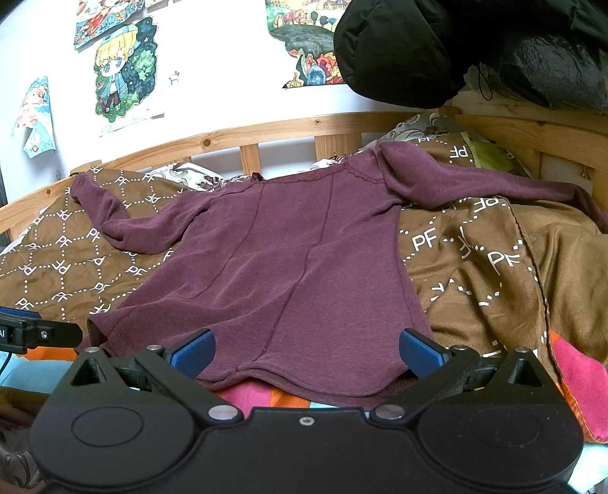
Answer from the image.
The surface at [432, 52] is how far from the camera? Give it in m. 0.323 metres or so.
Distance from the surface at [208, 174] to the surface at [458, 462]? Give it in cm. About 74.2 centimetres apart.
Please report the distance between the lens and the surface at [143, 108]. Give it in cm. The camera is 63.9 centimetres from the surface at [143, 108].
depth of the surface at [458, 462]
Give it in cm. It's roughly 3.6 centimetres from the lens.
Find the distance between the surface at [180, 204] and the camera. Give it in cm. It's about 52.0 centimetres away.
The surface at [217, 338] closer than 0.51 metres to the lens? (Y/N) Y.
